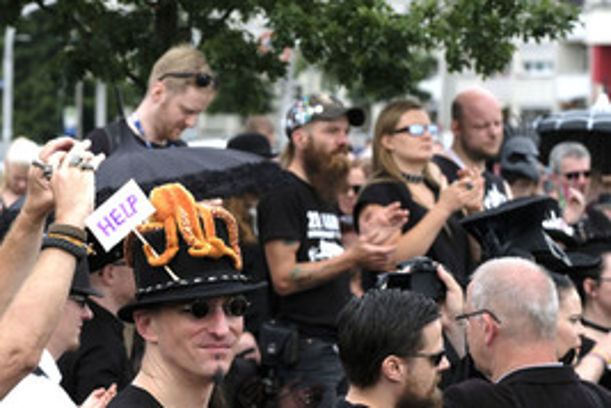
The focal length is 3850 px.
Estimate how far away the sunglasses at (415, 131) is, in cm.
1360.0
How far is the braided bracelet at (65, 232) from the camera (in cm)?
720.0
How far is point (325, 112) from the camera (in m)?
12.732
